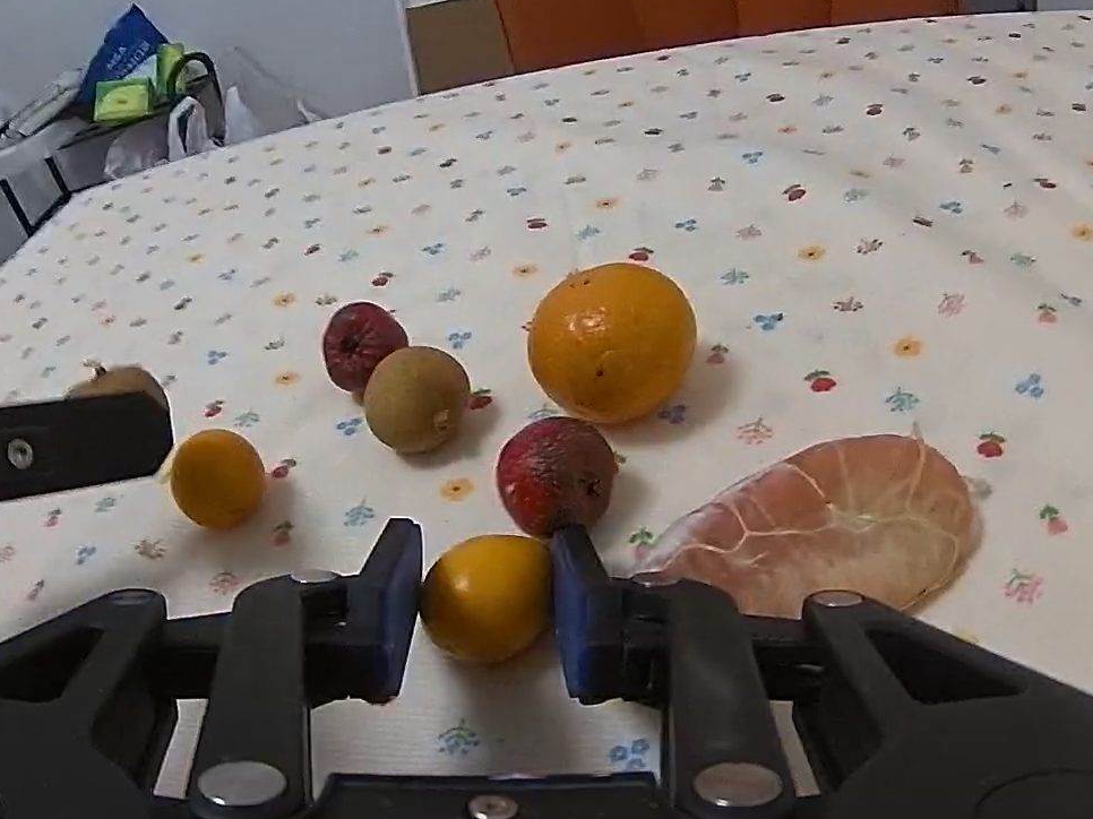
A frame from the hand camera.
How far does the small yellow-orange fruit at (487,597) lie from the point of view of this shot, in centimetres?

12.9 centimetres

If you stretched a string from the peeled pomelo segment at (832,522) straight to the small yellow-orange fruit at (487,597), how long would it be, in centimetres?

6.6 centimetres

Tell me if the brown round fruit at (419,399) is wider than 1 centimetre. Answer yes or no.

yes

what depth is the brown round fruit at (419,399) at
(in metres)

0.207 metres

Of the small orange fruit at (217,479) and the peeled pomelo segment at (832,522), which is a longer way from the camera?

the small orange fruit

